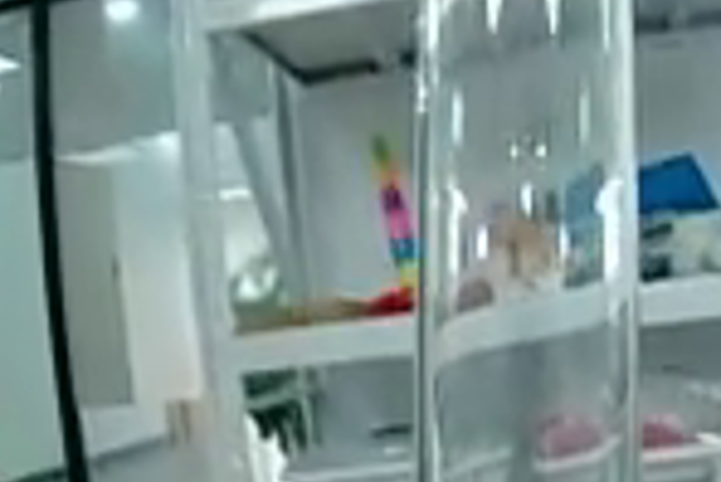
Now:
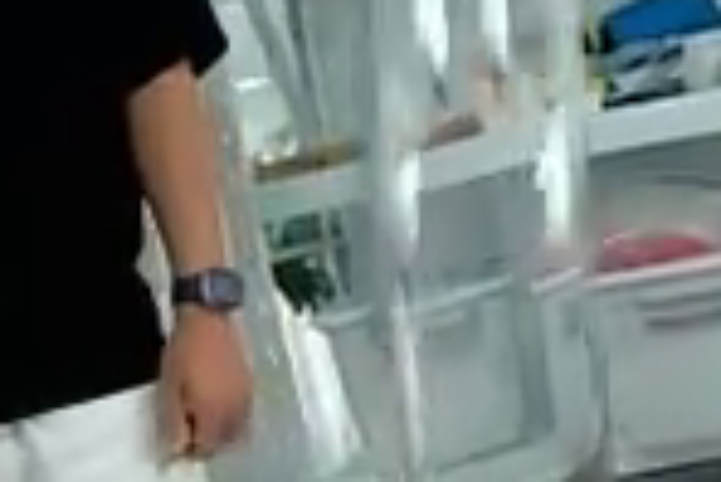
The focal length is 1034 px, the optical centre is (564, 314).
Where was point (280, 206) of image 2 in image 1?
[254, 359]
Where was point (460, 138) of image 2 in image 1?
moved
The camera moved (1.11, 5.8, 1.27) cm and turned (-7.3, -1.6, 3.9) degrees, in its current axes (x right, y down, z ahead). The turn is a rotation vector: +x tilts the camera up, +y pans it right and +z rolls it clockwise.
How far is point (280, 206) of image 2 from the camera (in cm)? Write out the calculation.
Same point in image 1: (254, 359)
Lens distortion: too large to triangulate
Estimated depth ≈ 133.2 cm
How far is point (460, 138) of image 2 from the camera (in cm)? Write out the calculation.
Same point in image 1: it moved, so can't triangulate
Estimated depth ≈ 11.6 cm
